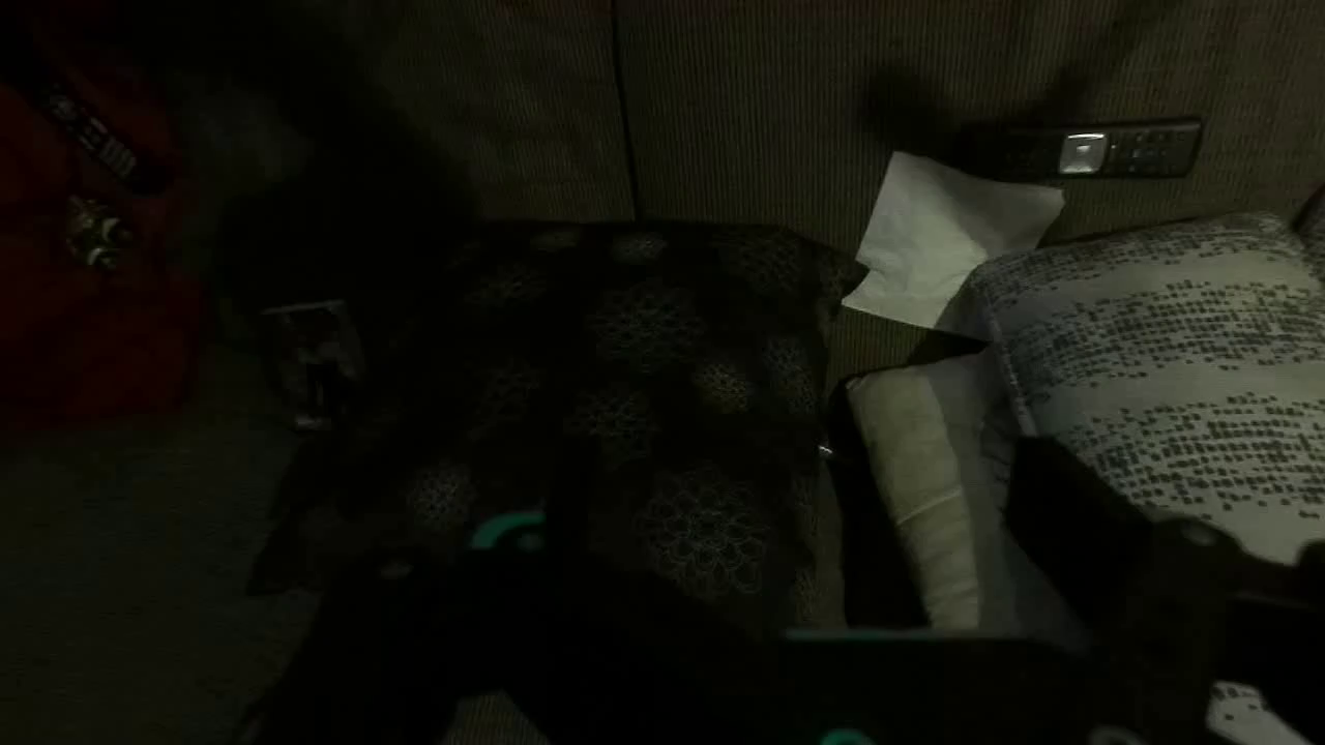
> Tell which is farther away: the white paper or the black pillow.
I'd go with the white paper.
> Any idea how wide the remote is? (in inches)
Best guess: 1.8 inches.
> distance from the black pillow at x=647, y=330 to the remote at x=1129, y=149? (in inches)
It's about 17.6 inches.
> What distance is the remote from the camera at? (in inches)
I'd estimate 25.9 inches.
